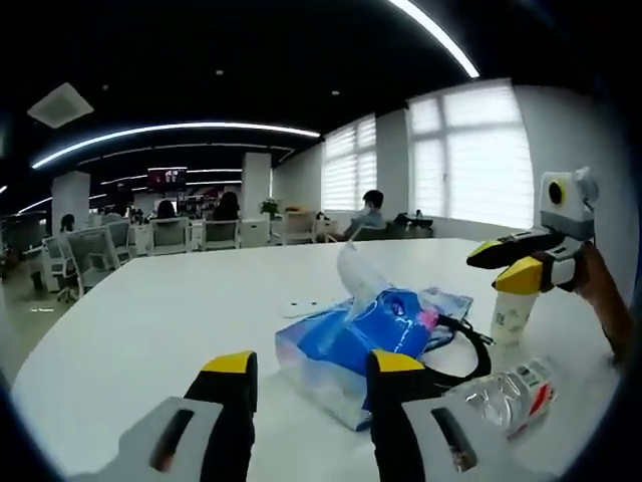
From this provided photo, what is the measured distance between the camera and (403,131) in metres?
2.591

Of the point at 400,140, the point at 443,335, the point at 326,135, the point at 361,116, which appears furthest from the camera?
the point at 326,135

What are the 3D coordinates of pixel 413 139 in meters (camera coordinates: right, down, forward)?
(1.397, -1.676, 2.493)

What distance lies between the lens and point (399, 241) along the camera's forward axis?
114.6 cm

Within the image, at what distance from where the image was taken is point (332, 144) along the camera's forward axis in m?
4.291

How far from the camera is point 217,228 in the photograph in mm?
2400

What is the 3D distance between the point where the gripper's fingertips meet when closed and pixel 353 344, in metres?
0.038

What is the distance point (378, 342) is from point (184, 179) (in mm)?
3534

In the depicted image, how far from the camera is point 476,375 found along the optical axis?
5.94 inches

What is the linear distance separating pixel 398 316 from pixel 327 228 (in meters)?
3.121

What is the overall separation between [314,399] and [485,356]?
0.203 metres

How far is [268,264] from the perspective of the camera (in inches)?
24.04

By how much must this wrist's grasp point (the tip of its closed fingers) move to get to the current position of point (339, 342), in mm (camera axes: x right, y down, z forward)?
(19, 14, 23)

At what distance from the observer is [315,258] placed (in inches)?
27.48

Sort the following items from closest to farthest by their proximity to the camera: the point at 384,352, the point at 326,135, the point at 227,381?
1. the point at 227,381
2. the point at 384,352
3. the point at 326,135

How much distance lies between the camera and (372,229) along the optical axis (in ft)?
7.509

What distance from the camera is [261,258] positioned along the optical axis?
2.249 feet

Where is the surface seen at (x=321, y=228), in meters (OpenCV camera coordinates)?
(0.073, -0.416, 3.242)

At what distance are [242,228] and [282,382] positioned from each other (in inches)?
117.69

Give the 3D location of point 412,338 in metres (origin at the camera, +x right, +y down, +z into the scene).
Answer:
(0.082, 0.071, 0.158)

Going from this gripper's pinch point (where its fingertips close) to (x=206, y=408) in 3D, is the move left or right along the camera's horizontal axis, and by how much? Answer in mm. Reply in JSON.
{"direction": "left", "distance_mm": 36}

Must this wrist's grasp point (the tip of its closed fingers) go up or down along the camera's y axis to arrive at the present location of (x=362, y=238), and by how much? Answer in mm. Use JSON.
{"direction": "up", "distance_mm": 240}

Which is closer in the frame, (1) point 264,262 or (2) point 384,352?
(2) point 384,352

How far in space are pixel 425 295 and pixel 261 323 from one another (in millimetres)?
289

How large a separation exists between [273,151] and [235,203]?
11.589 ft

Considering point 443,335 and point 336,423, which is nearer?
point 336,423
